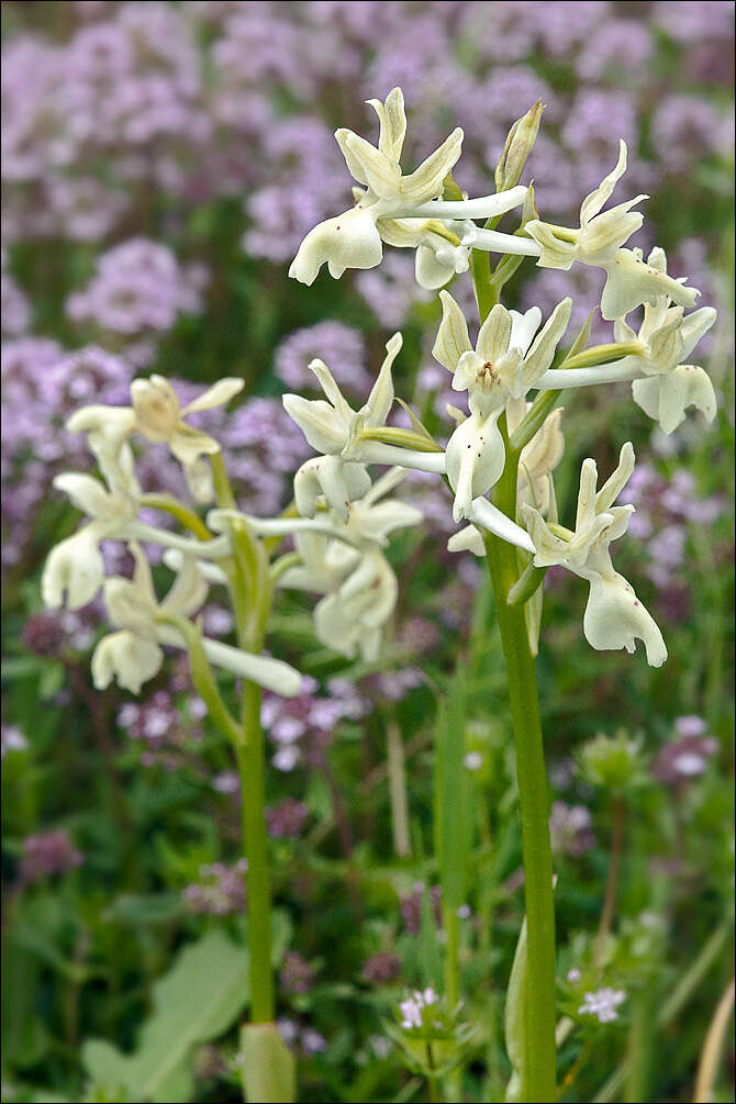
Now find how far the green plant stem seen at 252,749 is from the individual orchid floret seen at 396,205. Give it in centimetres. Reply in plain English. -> It's about 9.1 cm.
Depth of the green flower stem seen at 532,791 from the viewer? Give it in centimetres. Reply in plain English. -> 24.8 cm or so.
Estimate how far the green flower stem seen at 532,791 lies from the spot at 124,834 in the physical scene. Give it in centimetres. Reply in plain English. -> Around 15.1 cm.
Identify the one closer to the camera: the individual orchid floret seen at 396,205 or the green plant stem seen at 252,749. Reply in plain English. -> The individual orchid floret is nearer.
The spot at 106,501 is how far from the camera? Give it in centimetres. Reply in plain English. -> Depth: 28.7 cm.
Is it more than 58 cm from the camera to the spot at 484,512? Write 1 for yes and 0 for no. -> 0
